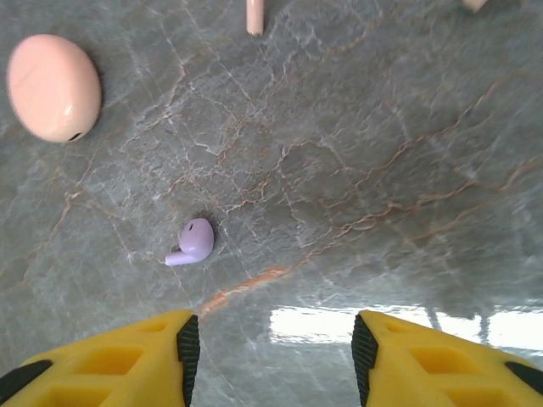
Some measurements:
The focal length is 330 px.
[request] Taking depth into account, what's the distance between the pale pink case located at (x=53, y=82) and the earbud located at (x=197, y=239)?
[reply] approx. 10 cm
